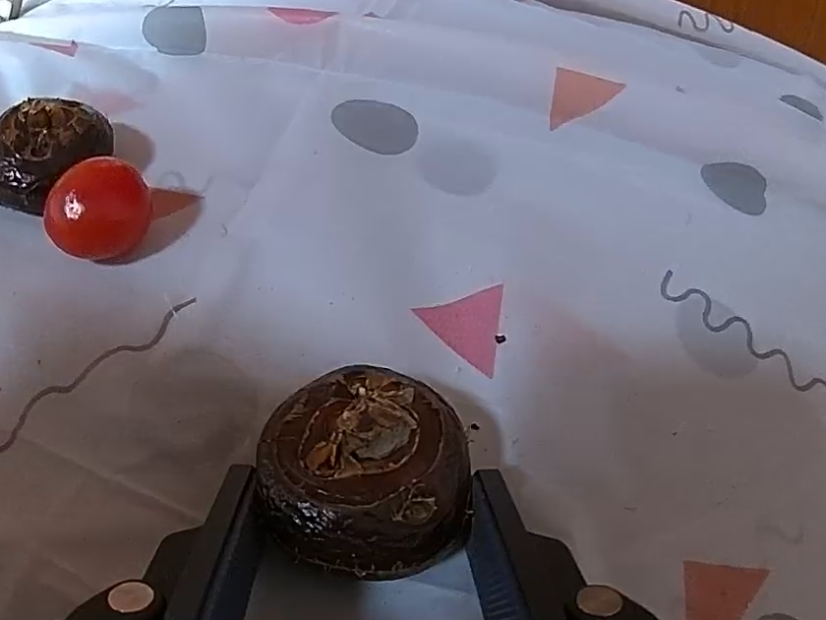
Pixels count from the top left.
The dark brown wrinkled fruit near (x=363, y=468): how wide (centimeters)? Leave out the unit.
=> 4
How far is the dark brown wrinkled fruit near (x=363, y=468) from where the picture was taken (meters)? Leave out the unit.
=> 0.10
